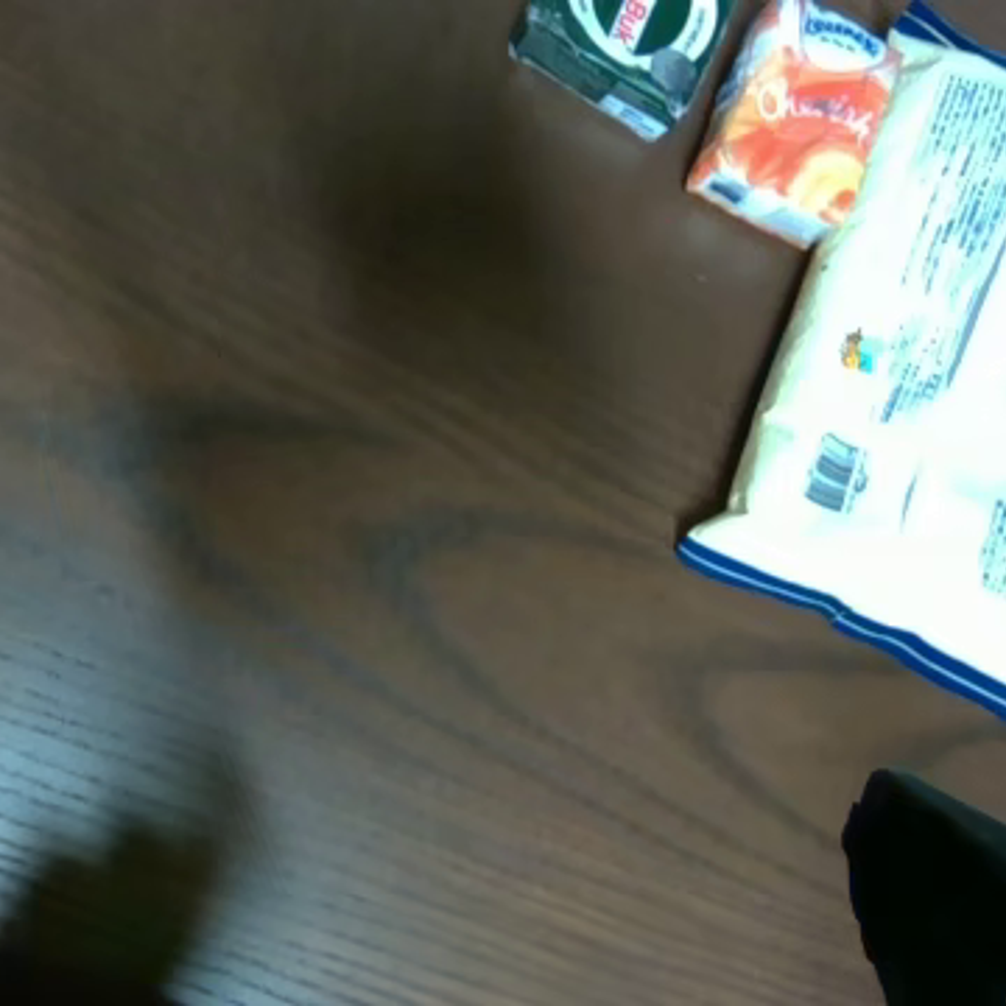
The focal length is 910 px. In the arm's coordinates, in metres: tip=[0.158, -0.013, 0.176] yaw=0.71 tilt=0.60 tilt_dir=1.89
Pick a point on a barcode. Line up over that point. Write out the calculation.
Barcode: pixel (834, 479)
Spot straight below the gripper: (245, 670)
Gap right in the picture: about 0.185 m
Gap up in the picture: about 0.061 m
Picture right, in the arm's axes = (cos(yaw), sin(yaw)) = (cos(0.71), sin(0.71)) = (0.758, 0.652)
Picture up, in the arm's axes = (-sin(yaw), cos(yaw)) = (-0.652, 0.758)
Move = gap right * picture right + gap up * picture up = 0.185 * (0.758, 0.652) + 0.061 * (-0.652, 0.758) = (0.100, 0.167) m
New position = tip + move = (0.158, -0.013) + (0.100, 0.167) = (0.258, 0.154) m
Distance to move = sqrt(0.100^2 + 0.167^2) = 0.195 m
Lined up before the move (within 0.02 m)? 0.195 >= 0.02, so no
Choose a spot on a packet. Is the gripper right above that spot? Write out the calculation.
Packet: pixel (803, 96)
Spot straight below the gripper: (245, 670)
Gap right in the picture: about 0.176 m
Gap up in the picture: about 0.189 m
Picture right, in the arm's axes = (cos(yaw), sin(yaw)) = (cos(0.71), sin(0.71)) = (0.758, 0.652)
Picture up, in the arm's axes = (-sin(yaw), cos(yaw)) = (-0.652, 0.758)
Move = gap right * picture right + gap up * picture up = 0.176 * (0.758, 0.652) + 0.189 * (-0.652, 0.758) = (0.010, 0.258) m
New position = tip + move = (0.158, -0.013) + (0.010, 0.258) = (0.168, 0.245) m
Distance to move = sqrt(0.010^2 + 0.258^2) = 0.258 m
Lined up (within 0.02 m)? 0.258 >= 0.02, so no
